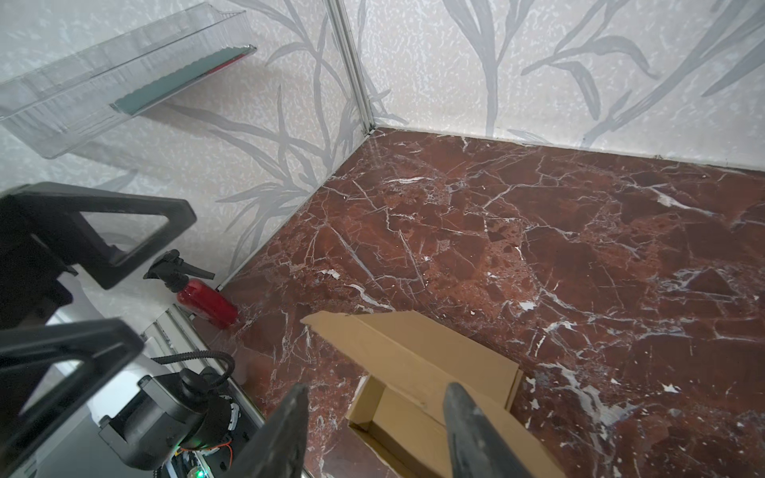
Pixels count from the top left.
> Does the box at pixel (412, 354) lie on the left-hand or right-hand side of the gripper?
right
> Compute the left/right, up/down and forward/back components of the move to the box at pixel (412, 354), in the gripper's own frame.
Right by 0.035 metres, down by 0.091 metres, forward by 0.098 metres
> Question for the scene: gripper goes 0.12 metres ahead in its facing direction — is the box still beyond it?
No
